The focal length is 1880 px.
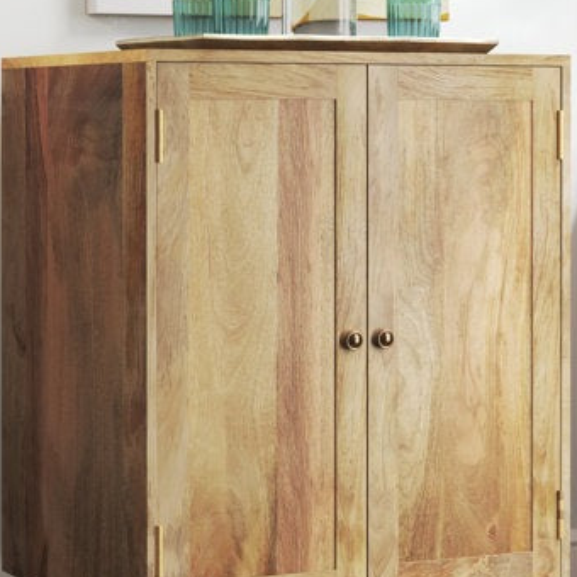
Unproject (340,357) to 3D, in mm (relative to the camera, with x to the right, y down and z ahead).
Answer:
(79, 105, 2870)

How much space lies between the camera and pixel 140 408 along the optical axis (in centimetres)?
274

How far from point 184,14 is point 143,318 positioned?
50 cm

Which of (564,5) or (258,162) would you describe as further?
(564,5)

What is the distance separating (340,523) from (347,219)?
465mm

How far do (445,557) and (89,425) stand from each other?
60cm

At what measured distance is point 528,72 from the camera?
299cm

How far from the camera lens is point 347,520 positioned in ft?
9.48

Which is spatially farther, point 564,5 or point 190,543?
point 564,5

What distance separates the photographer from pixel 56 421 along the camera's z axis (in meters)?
2.98

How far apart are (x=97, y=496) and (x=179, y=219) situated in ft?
1.52

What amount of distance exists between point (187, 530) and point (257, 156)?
0.56m

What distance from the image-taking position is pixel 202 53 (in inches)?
107

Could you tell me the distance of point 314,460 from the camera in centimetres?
286

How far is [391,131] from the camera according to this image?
9.45 ft

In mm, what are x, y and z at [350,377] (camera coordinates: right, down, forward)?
(95, 136, 2880)

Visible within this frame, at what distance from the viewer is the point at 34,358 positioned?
120 inches

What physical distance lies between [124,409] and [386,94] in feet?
2.04

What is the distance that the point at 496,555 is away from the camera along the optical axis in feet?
9.89

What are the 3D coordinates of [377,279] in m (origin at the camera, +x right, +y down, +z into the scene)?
(0.14, -0.01, 2.89)

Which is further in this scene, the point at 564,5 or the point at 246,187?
the point at 564,5
